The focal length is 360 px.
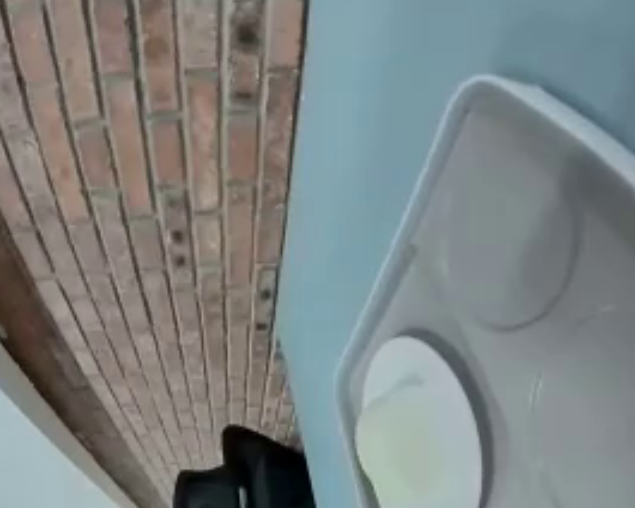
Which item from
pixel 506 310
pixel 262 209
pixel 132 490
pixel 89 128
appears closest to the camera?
pixel 506 310

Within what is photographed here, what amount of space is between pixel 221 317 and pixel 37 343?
19.70 inches

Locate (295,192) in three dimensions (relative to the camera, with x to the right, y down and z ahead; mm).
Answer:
(-35, -105, 639)

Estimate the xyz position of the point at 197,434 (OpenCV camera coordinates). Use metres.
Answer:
(-0.446, 0.682, 1.206)

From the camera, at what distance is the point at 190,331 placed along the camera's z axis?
84.9cm

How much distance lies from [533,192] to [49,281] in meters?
0.827

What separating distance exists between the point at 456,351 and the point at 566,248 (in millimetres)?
91

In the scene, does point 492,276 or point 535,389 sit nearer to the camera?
point 535,389

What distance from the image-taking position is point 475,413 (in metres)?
0.183

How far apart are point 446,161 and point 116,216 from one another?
597mm

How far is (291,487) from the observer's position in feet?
2.420

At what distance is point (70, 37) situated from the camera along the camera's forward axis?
0.431 meters

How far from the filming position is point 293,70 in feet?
1.841

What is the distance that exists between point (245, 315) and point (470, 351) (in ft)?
2.360

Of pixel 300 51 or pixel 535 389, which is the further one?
pixel 300 51

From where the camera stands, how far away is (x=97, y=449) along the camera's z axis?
112.8cm

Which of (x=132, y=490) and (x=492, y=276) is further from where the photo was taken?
(x=132, y=490)

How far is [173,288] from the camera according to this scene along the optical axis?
756mm

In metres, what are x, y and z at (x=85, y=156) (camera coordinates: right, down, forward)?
(-0.374, -0.181, 0.538)

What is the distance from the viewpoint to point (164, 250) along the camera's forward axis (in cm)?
69.0

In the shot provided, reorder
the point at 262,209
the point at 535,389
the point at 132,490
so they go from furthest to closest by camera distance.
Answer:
the point at 132,490, the point at 262,209, the point at 535,389

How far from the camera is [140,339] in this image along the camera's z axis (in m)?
0.823

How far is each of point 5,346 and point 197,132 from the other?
750mm
